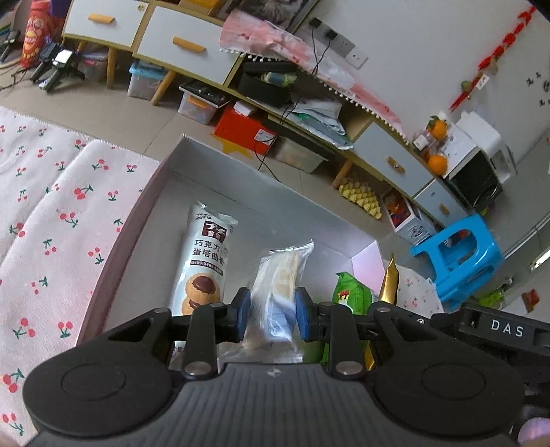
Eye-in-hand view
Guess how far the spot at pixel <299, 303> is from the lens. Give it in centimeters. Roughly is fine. 12 cm, roughly.
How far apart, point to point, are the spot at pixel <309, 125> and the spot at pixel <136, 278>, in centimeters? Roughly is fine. Straight line: 85 cm.
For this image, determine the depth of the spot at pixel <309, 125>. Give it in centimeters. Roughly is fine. 86 cm or so.
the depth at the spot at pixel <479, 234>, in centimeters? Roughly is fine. I'd say 95 cm.
